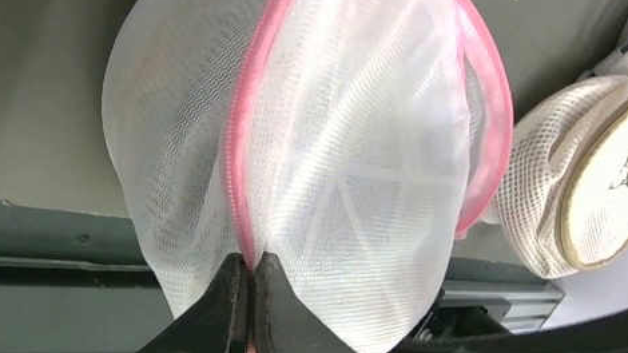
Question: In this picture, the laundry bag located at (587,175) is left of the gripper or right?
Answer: Right.

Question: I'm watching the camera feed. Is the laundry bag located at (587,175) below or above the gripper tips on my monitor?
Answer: Above.

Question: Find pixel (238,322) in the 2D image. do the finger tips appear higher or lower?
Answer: Higher.

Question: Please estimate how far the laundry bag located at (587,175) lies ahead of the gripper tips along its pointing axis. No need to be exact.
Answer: 18 cm.

